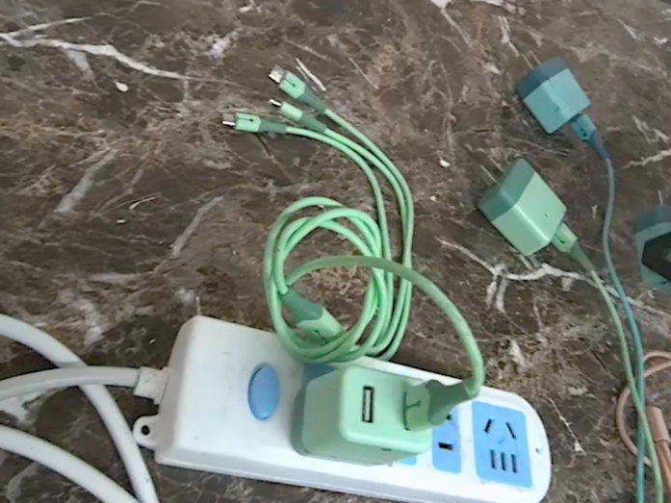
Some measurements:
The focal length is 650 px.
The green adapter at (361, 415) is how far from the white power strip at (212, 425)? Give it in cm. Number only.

6.0

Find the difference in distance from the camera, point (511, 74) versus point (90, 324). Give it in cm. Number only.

22.0

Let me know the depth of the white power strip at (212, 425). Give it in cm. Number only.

25.9

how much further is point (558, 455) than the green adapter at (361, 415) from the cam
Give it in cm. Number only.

13.3

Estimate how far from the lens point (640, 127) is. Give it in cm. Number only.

56.1

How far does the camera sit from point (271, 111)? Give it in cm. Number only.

37.3

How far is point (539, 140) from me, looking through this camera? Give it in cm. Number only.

48.3

